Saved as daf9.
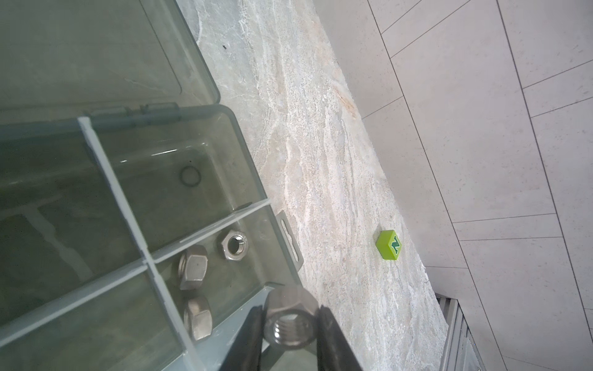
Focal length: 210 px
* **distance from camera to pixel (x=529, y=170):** 0.319 m
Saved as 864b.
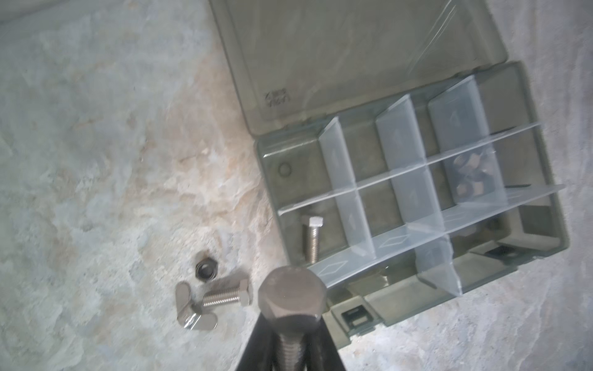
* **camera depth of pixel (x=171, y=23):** 0.226 m
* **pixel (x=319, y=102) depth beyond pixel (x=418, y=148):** 0.044 m
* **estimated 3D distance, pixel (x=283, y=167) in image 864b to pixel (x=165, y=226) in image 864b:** 0.141 m
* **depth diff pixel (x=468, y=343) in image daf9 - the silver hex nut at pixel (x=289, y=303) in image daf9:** 0.354 m
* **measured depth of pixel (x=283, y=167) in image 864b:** 0.235 m
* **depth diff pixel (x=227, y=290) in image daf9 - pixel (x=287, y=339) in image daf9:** 0.071 m
